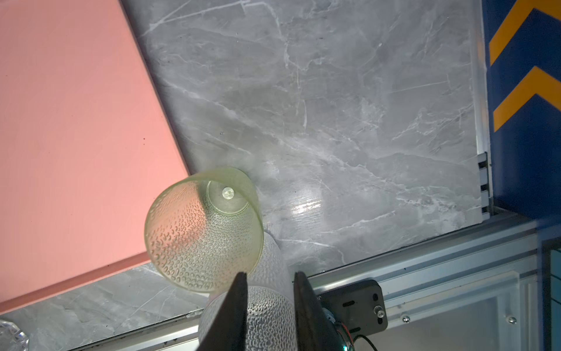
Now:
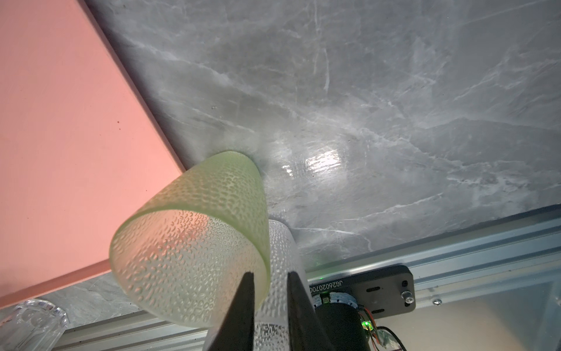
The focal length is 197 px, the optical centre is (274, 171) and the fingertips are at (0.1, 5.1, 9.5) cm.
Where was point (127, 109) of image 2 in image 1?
[154, 130]
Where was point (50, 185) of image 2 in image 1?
[67, 189]
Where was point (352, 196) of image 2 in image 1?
[326, 210]
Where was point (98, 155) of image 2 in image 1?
[119, 165]
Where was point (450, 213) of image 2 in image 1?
[403, 228]
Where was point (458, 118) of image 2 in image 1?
[396, 152]
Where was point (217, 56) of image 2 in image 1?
[229, 98]
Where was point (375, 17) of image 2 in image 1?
[335, 83]
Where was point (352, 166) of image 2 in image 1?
[325, 185]
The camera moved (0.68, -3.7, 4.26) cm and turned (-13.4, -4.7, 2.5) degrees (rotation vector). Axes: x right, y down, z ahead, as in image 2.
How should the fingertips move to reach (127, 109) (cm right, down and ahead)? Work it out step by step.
Match in image 1: (154, 130)
Lens distortion: small
Corrected for the turn = (154, 130) rotated by (13.4, 4.7, -2.5) degrees = (165, 87)
Disparity in x = 165 - 127 = 38 px
Pixels from centre = 165 - 274 = -109 px
Depth = (focal length × move right - pixels from centre × move ahead) / disparity = (197 × 0.68 - (-109) × 4.26) / 38 = (133.96 - (-464.34)) / 38 = 598.3 / 38 = 15.7 cm
Right of the camera ≈ -11.8 cm
Down from the camera ≈ -4.6 cm
From the fingertips = (right, down, depth) - fingertips = (-11.8, -4.6, 15.7) - (0.1, 5.1, 9.5) = (-11.9, -9.7, 6.2) cm
Between the fingers? no
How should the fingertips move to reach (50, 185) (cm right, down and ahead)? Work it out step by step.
Match in image 1: (67, 189)
Lens distortion: small
Corrected for the turn = (67, 189) rotated by (13.4, 4.7, -2.5) degrees = (98, 151)
Disparity in x = 98 - 50 = 48 px
Pixels from centre = 98 - 274 = -176 px
Depth = (focal length × move right - pixels from centre × move ahead) / disparity = (197 × 0.68 - (-176) × 4.26) / 48 = (133.96 - (-749.76)) / 48 = 883.72 / 48 = 18.4 cm
Right of the camera = (x - centre x) × depth / focal length = (50 - 274) × 18.4 / 197 = -20.9 cm
Down from the camera = (y - centre y) × depth / focal length = (185 - 171) × 18.4 / 197 = 1.3 cm
From the fingertips = (right, down, depth) - fingertips = (-20.9, 1.3, 18.4) - (0.1, 5.1, 9.5) = (-21.0, -3.8, 8.9) cm
Between the fingers? no
